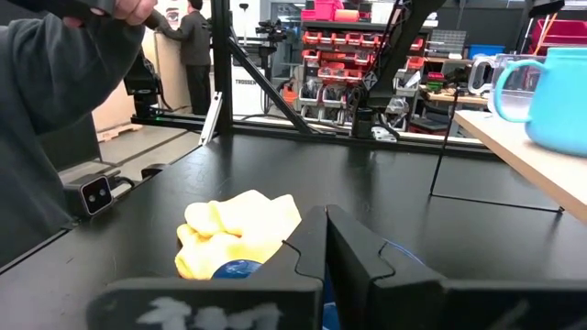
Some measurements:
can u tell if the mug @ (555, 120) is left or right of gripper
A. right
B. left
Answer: A
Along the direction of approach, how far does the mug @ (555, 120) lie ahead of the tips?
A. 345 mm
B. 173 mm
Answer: B
